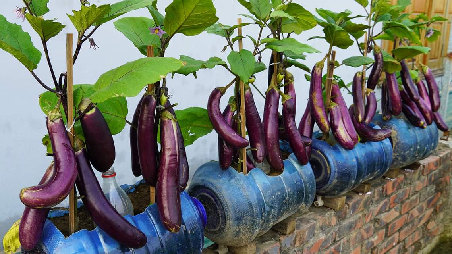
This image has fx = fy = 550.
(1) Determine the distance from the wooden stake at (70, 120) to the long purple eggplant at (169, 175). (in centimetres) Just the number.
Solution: 26.0
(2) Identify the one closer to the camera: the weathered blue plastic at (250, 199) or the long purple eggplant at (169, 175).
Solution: long purple eggplant
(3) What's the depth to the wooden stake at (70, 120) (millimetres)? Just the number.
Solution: 1240
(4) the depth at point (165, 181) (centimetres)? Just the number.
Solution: 130.4
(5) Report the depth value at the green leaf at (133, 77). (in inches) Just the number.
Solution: 46.3
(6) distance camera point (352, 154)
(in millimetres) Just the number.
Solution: 1953
